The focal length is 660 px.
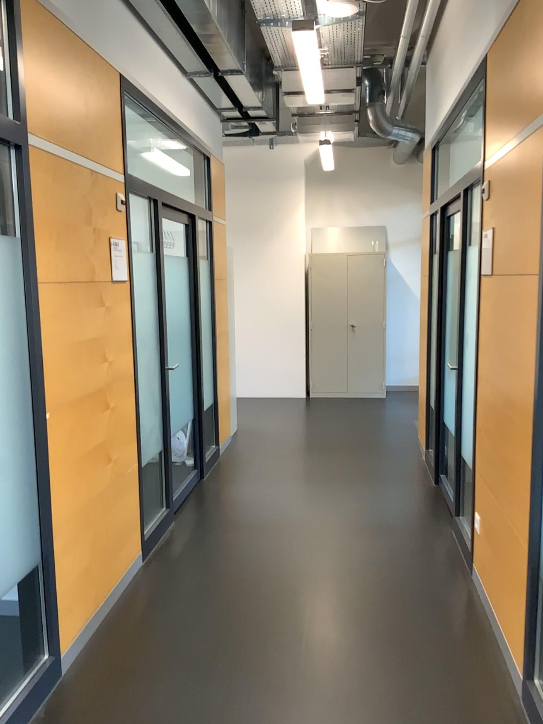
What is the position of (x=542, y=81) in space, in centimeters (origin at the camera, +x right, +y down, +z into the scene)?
(88, -91, 216)

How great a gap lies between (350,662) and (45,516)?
4.45 feet

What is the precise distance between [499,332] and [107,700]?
84.0 inches

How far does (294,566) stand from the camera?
361 centimetres

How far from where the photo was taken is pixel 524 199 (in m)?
2.38

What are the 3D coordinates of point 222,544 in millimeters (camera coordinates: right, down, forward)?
(-290, 1084, 3920)

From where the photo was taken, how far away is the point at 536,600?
7.84 feet

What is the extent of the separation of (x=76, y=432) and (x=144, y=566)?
46.0 inches

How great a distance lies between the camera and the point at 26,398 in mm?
2392

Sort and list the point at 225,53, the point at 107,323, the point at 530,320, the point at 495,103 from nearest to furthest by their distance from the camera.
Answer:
the point at 530,320 < the point at 495,103 < the point at 107,323 < the point at 225,53

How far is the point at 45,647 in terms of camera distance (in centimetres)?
258

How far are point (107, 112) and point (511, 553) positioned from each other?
8.96 ft

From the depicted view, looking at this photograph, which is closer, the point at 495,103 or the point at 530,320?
the point at 530,320

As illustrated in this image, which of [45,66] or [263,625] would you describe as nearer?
[45,66]

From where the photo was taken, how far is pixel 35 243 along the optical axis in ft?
7.97

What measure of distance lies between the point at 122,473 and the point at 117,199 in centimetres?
137

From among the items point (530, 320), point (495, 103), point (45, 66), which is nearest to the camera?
point (530, 320)

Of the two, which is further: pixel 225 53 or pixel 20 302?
pixel 225 53

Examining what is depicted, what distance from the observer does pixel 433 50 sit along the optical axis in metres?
4.64

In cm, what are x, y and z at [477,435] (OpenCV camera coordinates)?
(102, 36, 326)

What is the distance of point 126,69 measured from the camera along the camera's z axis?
11.8ft

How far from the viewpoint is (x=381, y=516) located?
170 inches

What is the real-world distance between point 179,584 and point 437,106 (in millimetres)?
3627
